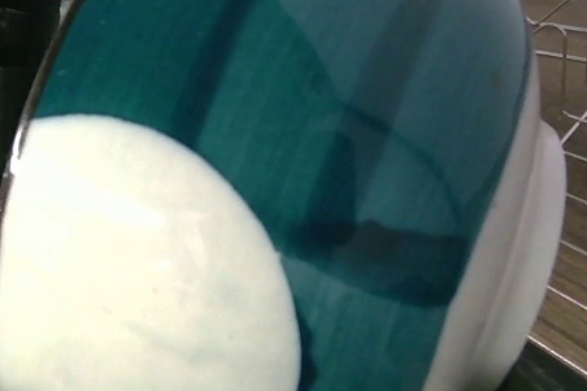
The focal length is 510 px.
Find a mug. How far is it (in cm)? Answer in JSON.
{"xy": [275, 235], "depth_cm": 5.0}
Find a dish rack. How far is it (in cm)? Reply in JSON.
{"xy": [570, 29], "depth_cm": 43.5}
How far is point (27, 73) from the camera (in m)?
0.132
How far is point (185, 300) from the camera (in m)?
0.052
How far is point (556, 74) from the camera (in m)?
0.416
